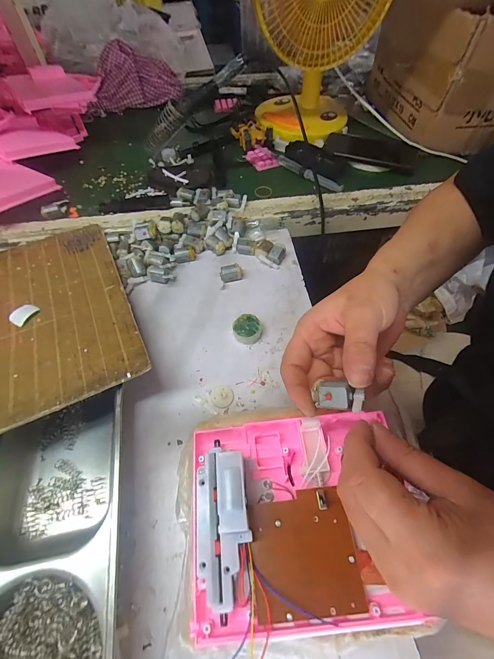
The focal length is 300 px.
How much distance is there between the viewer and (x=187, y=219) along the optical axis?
1.468ft

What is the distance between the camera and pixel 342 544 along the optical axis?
0.694 feet

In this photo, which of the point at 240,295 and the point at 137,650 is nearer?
the point at 137,650

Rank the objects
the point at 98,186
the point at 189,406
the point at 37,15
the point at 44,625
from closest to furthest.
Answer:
the point at 44,625 → the point at 189,406 → the point at 98,186 → the point at 37,15

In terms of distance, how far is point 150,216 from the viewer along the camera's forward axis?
45.8 centimetres

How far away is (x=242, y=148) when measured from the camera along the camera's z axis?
58.6 centimetres

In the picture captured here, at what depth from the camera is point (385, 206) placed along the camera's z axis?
47.4 centimetres

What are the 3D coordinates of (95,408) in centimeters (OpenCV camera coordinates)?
(-15.4, 8.0, 30.3)

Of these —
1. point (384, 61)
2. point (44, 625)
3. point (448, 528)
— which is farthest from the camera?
point (384, 61)

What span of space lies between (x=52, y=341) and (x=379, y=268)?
32.6 centimetres

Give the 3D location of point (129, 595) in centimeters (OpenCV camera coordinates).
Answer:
(-9.1, 20.5, 23.0)

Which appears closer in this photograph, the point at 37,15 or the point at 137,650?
the point at 137,650

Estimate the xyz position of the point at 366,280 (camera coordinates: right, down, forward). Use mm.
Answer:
(95, -39, 239)

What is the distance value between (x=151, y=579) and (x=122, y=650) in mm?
40

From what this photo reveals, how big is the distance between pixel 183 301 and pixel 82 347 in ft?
0.44

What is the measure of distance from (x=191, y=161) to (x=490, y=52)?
49.1 centimetres

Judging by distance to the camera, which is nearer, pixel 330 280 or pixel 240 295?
pixel 240 295

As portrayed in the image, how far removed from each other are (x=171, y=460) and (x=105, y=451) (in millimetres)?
64

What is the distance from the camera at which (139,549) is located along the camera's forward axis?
0.25m

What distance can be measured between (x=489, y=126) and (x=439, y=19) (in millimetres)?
304

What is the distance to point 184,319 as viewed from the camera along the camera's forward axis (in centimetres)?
37.5

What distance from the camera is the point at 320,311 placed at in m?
0.24

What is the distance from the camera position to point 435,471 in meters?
0.17
